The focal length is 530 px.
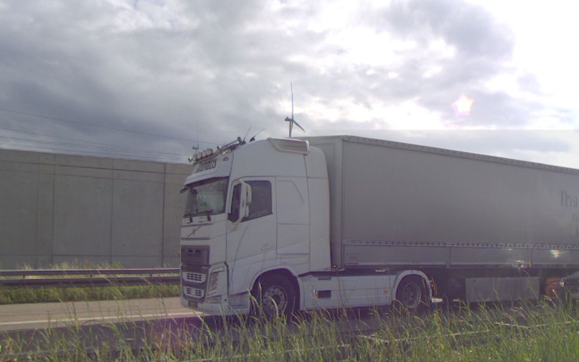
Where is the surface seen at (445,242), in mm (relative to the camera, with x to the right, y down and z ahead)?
(4032, 1513, 13371)

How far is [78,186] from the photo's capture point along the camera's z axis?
22932mm

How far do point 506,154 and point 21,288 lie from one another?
49.3 feet

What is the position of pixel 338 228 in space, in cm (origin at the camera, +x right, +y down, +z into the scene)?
(110, 102, 1174)

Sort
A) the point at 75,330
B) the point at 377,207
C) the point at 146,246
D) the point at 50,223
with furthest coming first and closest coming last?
1. the point at 146,246
2. the point at 50,223
3. the point at 377,207
4. the point at 75,330

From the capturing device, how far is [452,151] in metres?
13.7

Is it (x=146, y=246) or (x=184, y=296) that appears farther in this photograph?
(x=146, y=246)

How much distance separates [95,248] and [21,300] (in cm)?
838

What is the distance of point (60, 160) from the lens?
2265 cm

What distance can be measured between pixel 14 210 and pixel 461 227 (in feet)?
57.9

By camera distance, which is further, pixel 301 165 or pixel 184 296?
pixel 184 296

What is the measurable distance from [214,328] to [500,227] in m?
8.96

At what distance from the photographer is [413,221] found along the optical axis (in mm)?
12903

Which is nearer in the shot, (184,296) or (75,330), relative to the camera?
(75,330)

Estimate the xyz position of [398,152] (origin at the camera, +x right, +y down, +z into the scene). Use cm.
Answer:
(265, -64, 1282)

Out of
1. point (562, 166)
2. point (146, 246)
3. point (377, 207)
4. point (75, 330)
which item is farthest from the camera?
point (146, 246)

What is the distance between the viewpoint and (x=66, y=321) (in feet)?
34.4

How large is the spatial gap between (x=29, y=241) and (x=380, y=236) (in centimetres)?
1603

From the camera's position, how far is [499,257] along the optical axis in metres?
14.5

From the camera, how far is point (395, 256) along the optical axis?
12400 mm

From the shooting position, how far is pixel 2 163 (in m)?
21.6

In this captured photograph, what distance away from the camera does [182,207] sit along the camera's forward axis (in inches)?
990

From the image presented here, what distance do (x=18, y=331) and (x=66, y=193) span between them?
1457 cm
